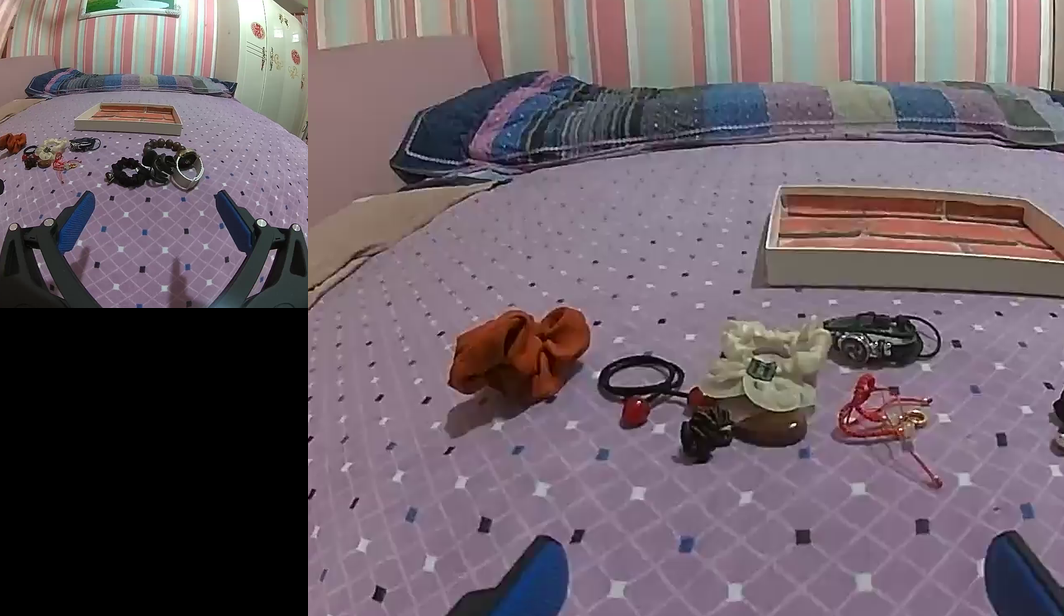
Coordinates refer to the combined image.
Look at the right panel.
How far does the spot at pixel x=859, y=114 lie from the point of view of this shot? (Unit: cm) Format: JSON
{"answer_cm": 118.4}
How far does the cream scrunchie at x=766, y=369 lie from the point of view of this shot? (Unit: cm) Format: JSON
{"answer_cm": 28.7}
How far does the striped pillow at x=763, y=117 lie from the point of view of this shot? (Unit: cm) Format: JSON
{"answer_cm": 122.0}
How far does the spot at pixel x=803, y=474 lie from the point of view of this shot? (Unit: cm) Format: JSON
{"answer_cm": 23.1}
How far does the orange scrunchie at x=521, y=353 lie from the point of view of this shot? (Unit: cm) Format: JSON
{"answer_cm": 29.4}
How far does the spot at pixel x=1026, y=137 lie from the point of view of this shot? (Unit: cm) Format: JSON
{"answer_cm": 112.1}
